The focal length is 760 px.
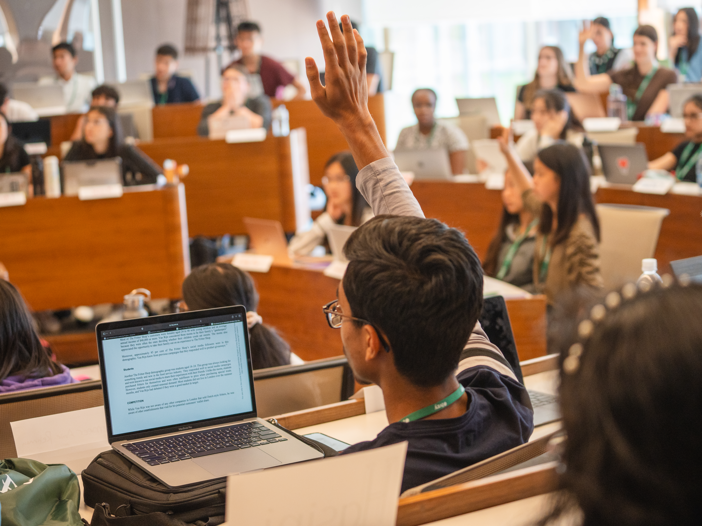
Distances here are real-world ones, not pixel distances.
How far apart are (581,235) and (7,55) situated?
25.1 feet

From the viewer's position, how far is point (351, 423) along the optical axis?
1.48 metres

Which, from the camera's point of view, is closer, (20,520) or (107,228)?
(20,520)

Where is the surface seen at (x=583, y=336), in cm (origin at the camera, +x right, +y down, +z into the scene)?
(18, 6, 59)

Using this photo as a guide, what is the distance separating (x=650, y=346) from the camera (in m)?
0.54

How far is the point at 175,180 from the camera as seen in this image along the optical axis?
14.7ft

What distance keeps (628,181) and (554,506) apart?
4086 millimetres

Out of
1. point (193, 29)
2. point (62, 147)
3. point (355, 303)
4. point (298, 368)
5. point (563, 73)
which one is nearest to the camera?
point (355, 303)

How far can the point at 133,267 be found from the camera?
4.14 meters

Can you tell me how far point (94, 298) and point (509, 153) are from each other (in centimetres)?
233

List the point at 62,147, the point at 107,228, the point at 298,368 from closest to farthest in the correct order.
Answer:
the point at 298,368 → the point at 107,228 → the point at 62,147

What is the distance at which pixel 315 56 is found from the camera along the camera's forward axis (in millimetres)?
10372

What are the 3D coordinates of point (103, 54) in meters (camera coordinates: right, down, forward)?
(-2.92, -2.47, 8.96)

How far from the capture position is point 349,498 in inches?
31.4

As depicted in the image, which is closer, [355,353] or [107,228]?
[355,353]

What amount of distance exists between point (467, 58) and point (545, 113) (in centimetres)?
578

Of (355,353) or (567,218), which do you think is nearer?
(355,353)

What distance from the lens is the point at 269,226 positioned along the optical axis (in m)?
3.76

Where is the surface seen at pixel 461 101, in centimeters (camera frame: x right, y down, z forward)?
(100, -146, 684)

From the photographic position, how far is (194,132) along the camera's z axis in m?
6.20

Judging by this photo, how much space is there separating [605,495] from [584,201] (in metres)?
2.85

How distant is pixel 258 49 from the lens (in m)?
6.93

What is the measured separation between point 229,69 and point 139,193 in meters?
1.79
